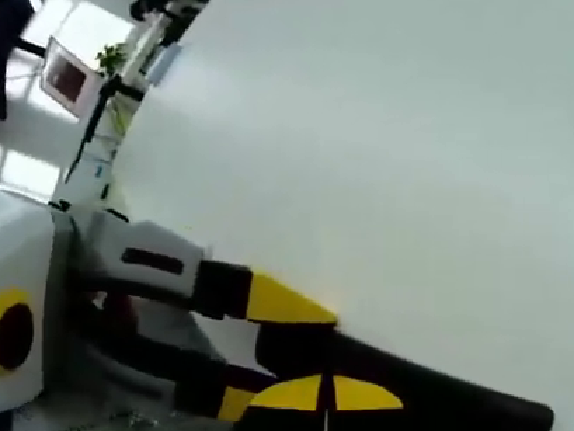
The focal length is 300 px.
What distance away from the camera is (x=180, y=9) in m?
1.529

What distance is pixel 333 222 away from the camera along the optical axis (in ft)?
0.557

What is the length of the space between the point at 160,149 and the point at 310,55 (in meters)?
0.276

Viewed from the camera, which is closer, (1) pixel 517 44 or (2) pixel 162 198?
(1) pixel 517 44

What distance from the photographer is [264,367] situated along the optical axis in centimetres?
15.7

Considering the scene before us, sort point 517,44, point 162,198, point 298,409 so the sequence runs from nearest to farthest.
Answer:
point 298,409
point 517,44
point 162,198

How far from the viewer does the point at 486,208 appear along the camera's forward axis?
0.114 m

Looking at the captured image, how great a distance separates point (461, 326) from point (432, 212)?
5.6 centimetres

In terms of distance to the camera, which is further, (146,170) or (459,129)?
(146,170)

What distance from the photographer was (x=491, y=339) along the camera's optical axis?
0.095m

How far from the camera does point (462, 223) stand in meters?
0.120

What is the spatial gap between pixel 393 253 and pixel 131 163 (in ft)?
1.754

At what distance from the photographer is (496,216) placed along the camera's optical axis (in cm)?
10.9

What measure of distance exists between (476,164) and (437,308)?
0.072 m

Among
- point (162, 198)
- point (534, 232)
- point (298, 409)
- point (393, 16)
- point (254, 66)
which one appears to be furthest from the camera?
point (162, 198)

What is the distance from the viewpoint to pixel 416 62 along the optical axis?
16.2 cm

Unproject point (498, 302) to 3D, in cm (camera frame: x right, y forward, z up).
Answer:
(8.9, 9.8, -3.6)

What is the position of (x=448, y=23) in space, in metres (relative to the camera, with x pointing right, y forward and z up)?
(0.107, 0.153, 0.138)

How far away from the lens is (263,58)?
29.4 cm

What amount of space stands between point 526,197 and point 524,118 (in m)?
0.044

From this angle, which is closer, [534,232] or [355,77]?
[534,232]

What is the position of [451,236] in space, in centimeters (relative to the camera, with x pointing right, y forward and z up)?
(7.5, 12.2, -0.9)

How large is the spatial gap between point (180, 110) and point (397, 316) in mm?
412
